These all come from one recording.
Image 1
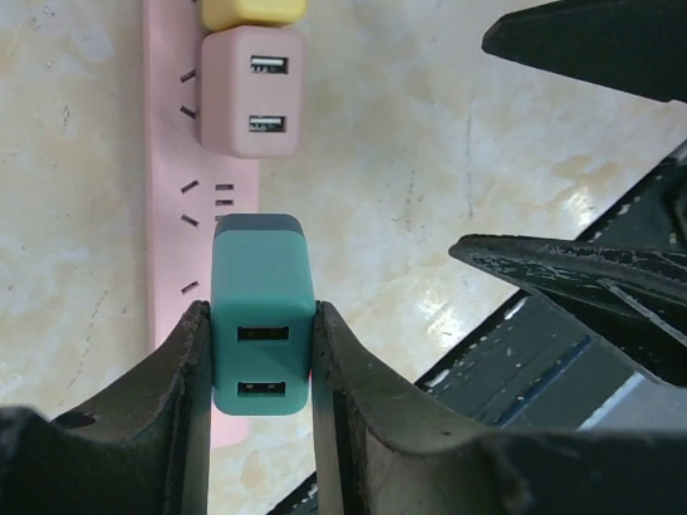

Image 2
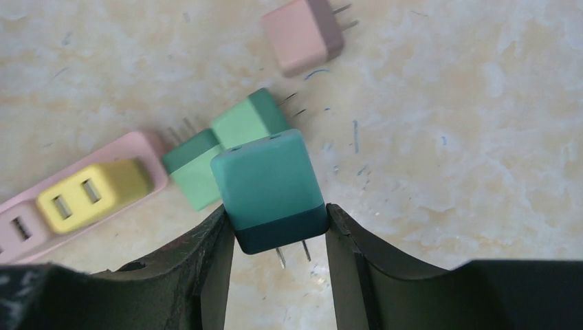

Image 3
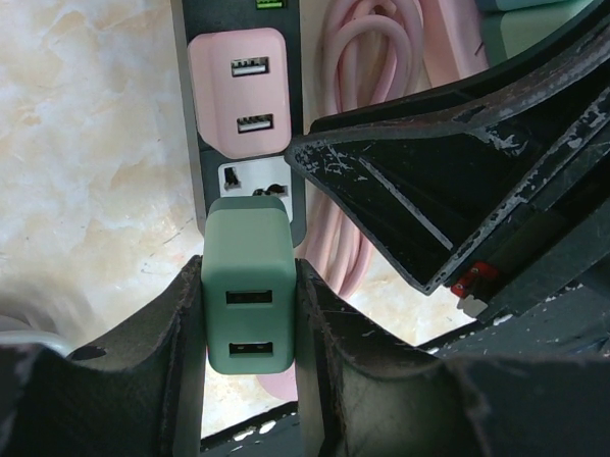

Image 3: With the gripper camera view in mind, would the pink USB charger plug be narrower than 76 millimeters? yes
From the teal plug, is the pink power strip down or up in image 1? up
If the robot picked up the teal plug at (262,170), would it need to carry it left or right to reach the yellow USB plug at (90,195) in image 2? left
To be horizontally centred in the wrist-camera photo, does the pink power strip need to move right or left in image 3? left
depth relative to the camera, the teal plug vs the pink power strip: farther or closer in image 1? closer
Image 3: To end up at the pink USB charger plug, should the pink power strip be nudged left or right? left
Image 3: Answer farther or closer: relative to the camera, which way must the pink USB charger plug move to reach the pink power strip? farther
